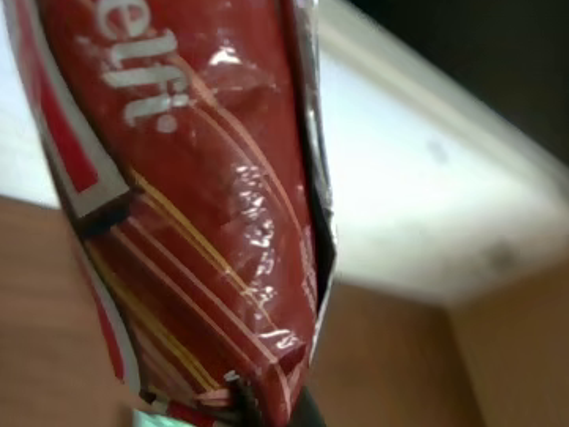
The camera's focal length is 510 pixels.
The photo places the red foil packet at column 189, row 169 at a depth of seventy millimetres.
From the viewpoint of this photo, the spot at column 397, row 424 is eight hundred eighty millimetres away.
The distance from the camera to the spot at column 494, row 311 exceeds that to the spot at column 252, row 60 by one thousand fifty-three millimetres.
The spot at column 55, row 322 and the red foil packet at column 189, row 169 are five hundred fifty-four millimetres apart.
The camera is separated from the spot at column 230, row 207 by seventy-two millimetres.
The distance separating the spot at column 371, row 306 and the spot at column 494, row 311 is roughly three hundred twenty-five millimetres.
